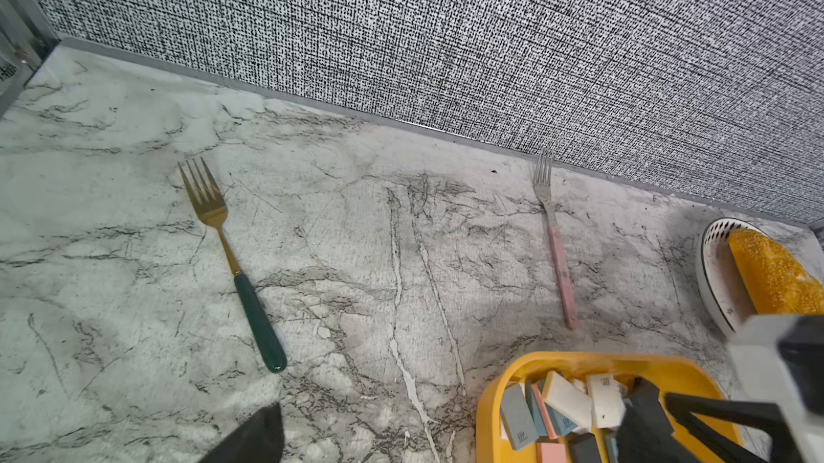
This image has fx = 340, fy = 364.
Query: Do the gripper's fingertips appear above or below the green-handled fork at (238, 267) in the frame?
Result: The gripper's fingertips appear below the green-handled fork at (238, 267) in the frame.
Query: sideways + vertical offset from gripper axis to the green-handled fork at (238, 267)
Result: Go 0.173 metres left and 0.070 metres down.
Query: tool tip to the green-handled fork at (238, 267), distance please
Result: It measures 0.261 metres.
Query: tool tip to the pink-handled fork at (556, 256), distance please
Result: It measures 0.327 metres.
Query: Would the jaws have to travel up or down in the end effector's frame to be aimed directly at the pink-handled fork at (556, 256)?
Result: It's down in the gripper's frame.
